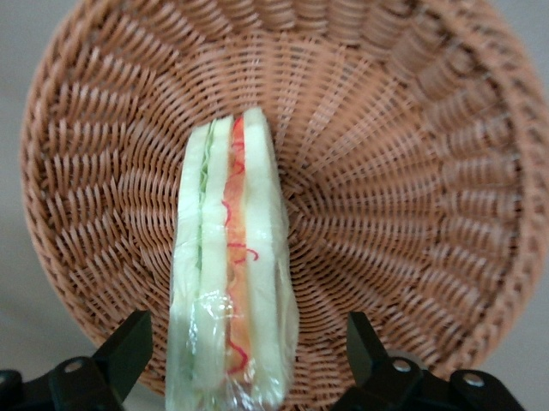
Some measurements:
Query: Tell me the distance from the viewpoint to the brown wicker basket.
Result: Approx. 20cm.
